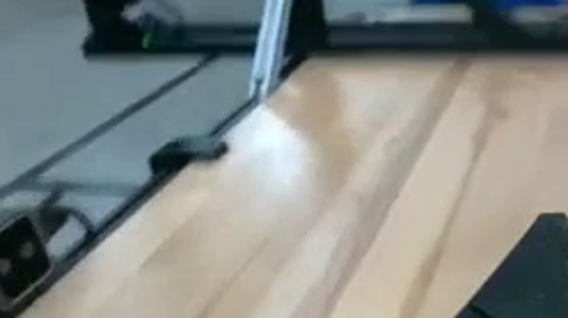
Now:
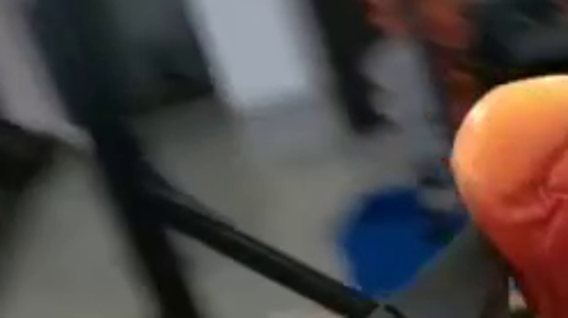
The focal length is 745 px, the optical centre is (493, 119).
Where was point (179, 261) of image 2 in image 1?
out of view
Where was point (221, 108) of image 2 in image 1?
out of view
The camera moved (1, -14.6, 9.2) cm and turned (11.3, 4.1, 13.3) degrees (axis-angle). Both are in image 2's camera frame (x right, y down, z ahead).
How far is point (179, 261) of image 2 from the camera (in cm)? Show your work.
In image 1: out of view, so can't triangulate
Estimated depth ≈ 67.3 cm
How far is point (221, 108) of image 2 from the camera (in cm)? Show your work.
In image 1: out of view, so can't triangulate
Estimated depth ≈ 488.5 cm
